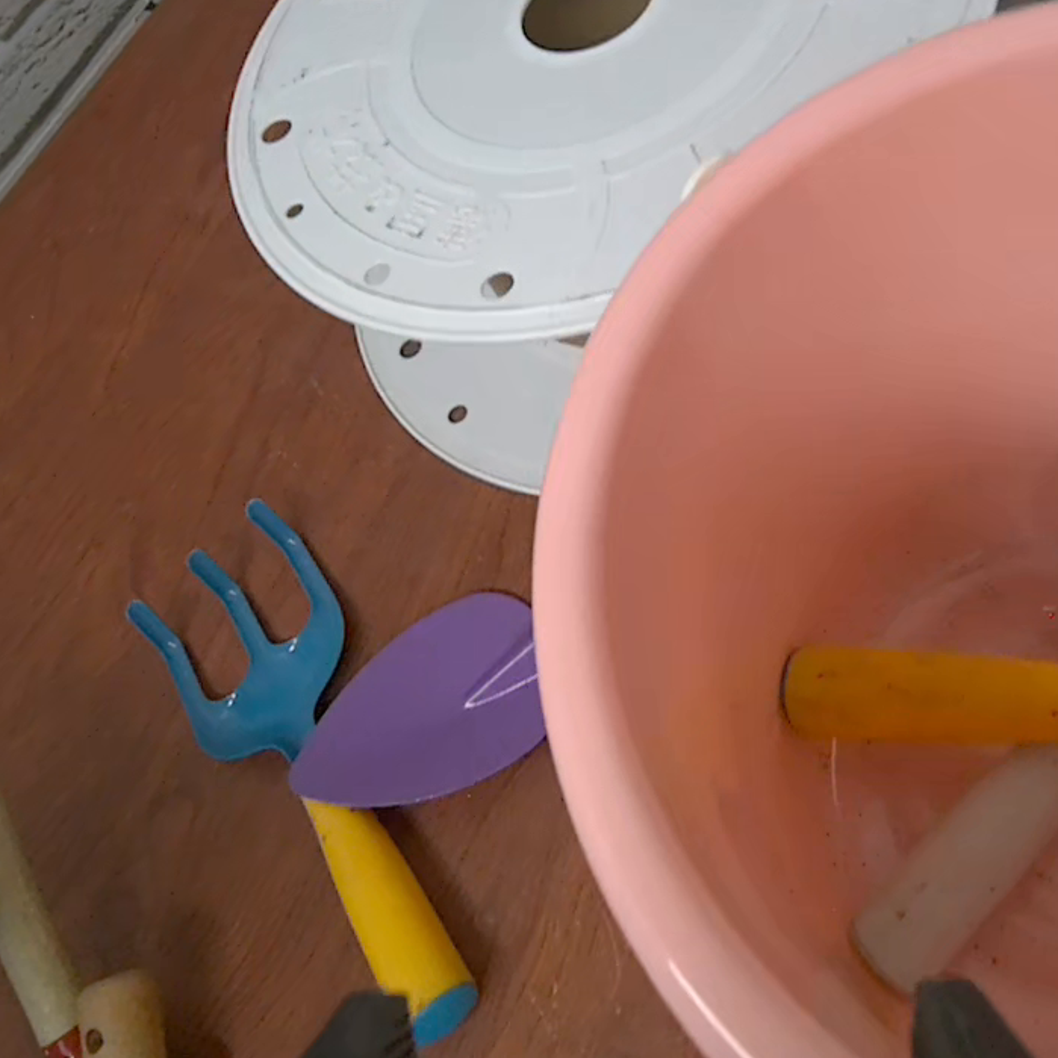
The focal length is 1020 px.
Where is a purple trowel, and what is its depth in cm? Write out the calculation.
Location: (429, 725)
Opposite edges: (384, 651), (463, 789)
Apparent size = √((463 - 384)² + (789 - 651)²) = 159 px
Real size ≈ 6.0 cm
Depth = focal length × real size / apparent size = 1020 × 6.0 / 159 = 38.5 cm
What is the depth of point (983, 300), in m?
0.261
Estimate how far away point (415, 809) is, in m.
0.364
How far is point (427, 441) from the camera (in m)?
0.439
